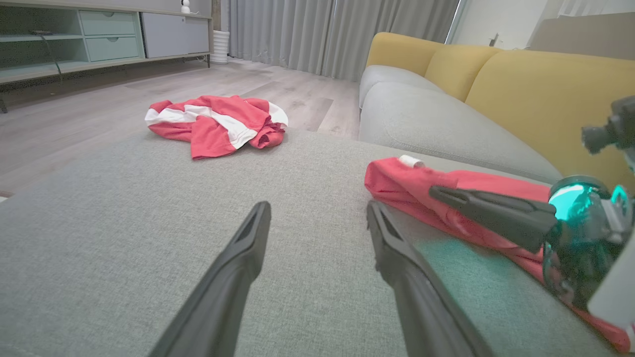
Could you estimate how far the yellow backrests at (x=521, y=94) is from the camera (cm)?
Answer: Around 99.7 centimetres
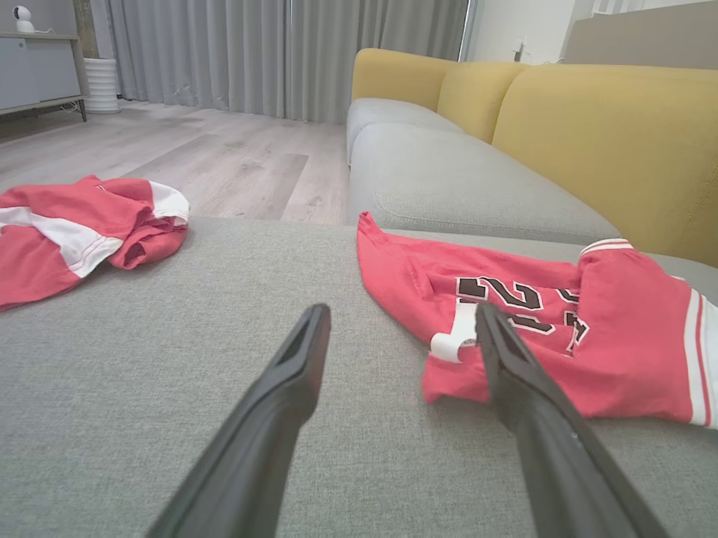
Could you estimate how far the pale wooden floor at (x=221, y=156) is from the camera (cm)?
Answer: Around 212.1 centimetres
